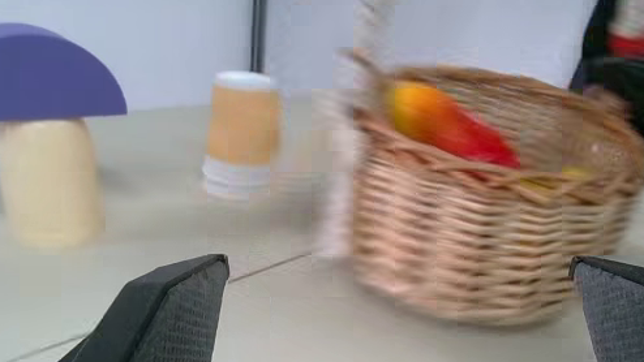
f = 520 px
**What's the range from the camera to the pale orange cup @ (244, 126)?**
42.1cm

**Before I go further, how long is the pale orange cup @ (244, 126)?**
10.4cm

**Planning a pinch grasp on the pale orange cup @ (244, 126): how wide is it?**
6.0cm

